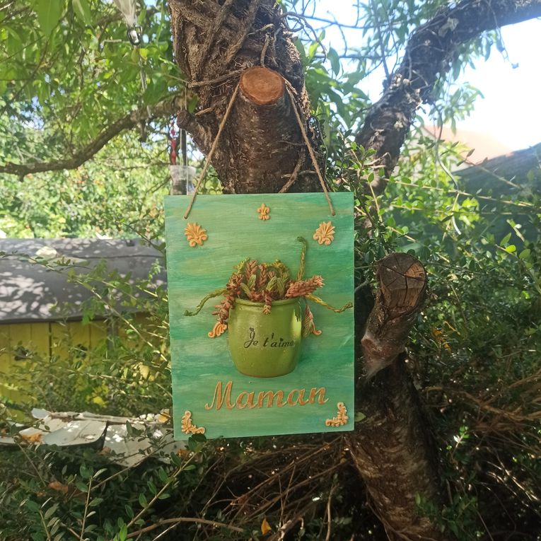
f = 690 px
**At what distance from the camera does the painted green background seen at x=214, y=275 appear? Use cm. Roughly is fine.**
84 cm

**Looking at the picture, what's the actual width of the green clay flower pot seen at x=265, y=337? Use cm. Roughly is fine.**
9 cm

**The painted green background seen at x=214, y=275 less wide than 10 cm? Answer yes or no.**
no

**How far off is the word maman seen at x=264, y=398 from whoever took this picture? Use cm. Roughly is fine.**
86 cm

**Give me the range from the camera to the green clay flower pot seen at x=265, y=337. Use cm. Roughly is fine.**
83 cm

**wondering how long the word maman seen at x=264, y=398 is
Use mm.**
151 mm

